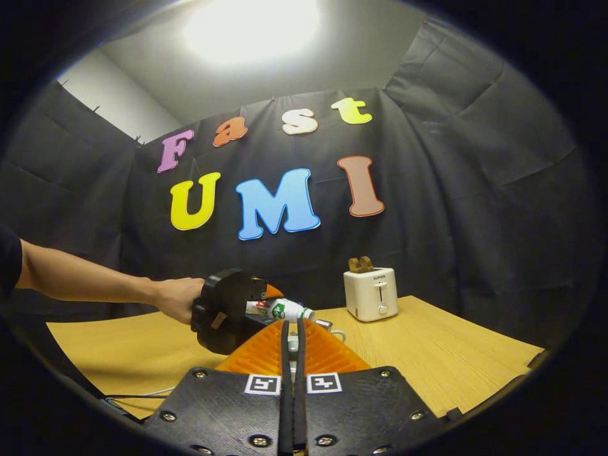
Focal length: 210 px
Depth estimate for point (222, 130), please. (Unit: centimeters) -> about 106.7 centimeters
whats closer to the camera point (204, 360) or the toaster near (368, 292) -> point (204, 360)
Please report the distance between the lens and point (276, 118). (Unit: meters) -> about 1.043 meters
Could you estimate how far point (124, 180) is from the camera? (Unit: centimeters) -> about 86.5 centimeters
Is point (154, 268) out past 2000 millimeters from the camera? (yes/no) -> no
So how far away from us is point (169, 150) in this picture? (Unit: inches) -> about 40.1 inches
